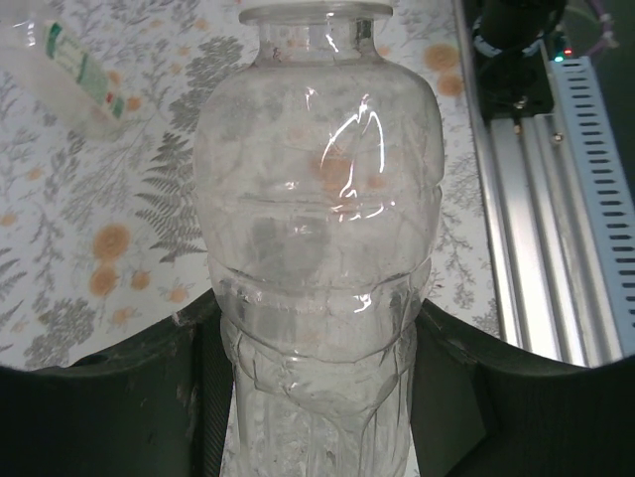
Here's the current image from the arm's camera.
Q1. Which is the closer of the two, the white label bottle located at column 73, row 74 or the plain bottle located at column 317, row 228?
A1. the plain bottle

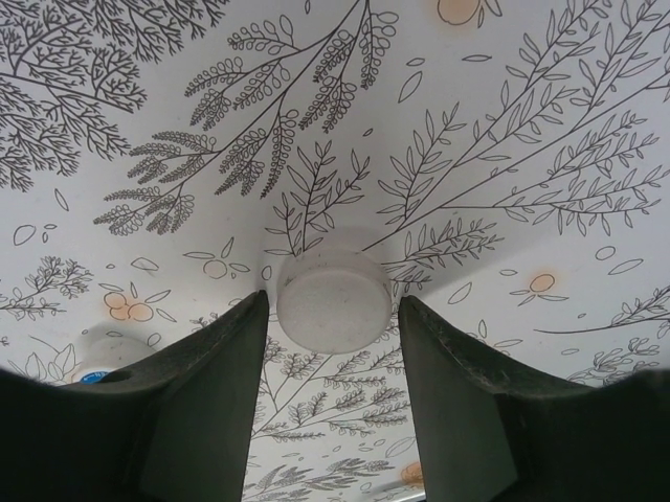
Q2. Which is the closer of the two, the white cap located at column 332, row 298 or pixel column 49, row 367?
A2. the white cap located at column 332, row 298

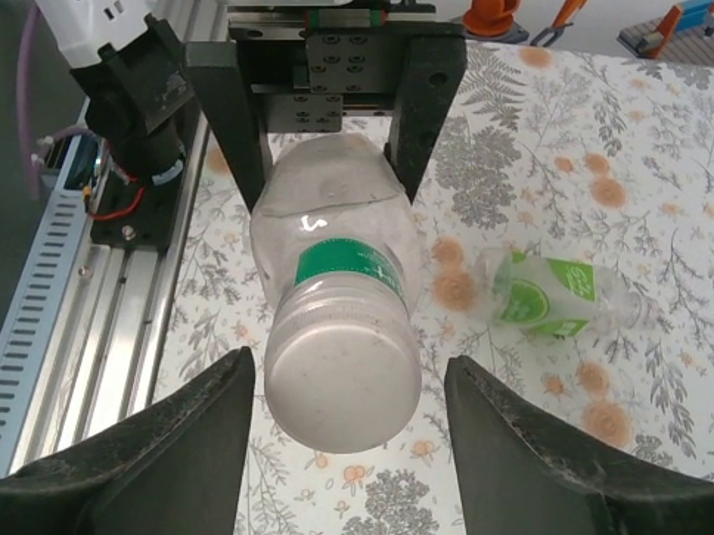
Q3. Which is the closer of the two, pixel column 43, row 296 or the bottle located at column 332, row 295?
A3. the bottle located at column 332, row 295

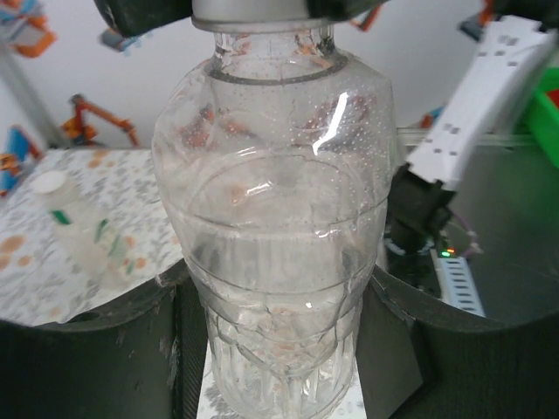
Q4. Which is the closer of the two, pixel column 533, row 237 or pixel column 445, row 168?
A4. pixel column 445, row 168

